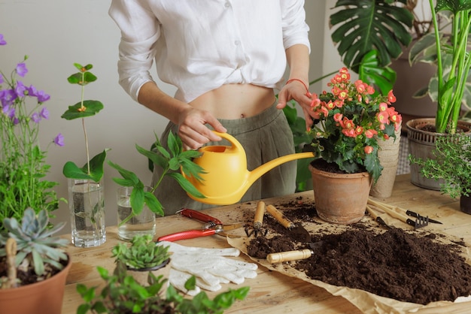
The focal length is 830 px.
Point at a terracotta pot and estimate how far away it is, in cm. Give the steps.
Pixel: (387, 166)
Edge pixels: (381, 197), (399, 128)
Size in the image = √((399 - 381)² + (197 - 128)²) = 71 px
True size ≈ 16.9 cm
Distance from the camera = focal length · true size / size in the image = 830 · 16.9 / 71 = 197.6 cm
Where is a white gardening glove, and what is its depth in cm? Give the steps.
Pixel: (206, 267)
Edge pixels: (171, 264), (256, 272)
Size in the image = √((256 - 171)² + (272 - 264)²) = 85 px
True size ≈ 16.4 cm
Distance from the camera = focal length · true size / size in the image = 830 · 16.4 / 85 = 160.1 cm
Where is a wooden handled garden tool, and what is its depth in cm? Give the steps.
Pixel: (400, 215)
Edge pixels: (368, 201), (426, 225)
Size in the image = √((426 - 368)² + (225 - 201)²) = 63 px
True size ≈ 14.1 cm
Distance from the camera = focal length · true size / size in the image = 830 · 14.1 / 63 = 185.8 cm
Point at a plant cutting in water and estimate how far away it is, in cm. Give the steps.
Pixel: (94, 162)
Edge pixels: (80, 64), (94, 228)
Size in the image = √((94 - 80)² + (228 - 64)²) = 165 px
True size ≈ 32.2 cm
Distance from the camera = focal length · true size / size in the image = 830 · 32.2 / 165 = 162.0 cm
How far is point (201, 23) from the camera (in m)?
1.951
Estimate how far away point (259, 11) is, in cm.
199.7
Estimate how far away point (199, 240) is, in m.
1.734
